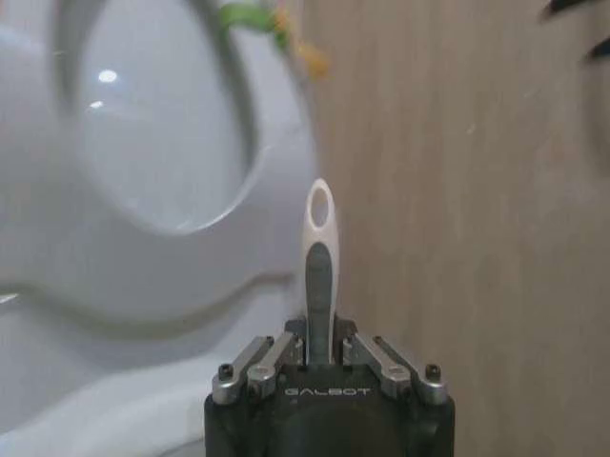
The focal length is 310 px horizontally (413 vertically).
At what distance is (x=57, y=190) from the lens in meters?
0.248

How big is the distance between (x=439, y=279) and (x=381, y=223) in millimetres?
165

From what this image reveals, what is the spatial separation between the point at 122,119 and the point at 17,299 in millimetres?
174

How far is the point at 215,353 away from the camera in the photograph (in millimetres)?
359

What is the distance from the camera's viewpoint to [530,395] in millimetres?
497

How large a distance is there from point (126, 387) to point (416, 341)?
0.533 m

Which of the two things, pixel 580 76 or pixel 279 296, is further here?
pixel 580 76

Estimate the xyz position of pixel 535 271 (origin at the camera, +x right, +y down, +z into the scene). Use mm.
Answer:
(372, 48, 498)

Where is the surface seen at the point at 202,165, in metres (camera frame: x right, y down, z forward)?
(-0.135, -0.065, 0.395)

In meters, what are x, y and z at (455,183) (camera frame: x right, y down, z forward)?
(0.287, -0.072, 0.599)

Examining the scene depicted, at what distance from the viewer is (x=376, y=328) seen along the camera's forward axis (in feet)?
2.340

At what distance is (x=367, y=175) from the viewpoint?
756 mm

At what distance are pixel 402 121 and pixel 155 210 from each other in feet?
1.779

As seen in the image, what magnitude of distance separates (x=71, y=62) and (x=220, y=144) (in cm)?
16.7

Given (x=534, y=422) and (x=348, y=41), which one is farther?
(x=348, y=41)

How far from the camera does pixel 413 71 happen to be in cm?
67.6

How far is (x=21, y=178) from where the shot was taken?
0.770ft

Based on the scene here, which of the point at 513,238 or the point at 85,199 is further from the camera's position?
the point at 513,238

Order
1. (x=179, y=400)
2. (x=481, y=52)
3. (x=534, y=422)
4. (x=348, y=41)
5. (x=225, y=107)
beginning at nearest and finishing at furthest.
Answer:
(x=179, y=400) → (x=225, y=107) → (x=534, y=422) → (x=481, y=52) → (x=348, y=41)

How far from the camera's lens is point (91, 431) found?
10.34 inches

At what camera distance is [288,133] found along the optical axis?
1.348 ft

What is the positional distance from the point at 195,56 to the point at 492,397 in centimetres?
63.3

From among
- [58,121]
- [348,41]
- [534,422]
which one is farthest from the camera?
[348,41]
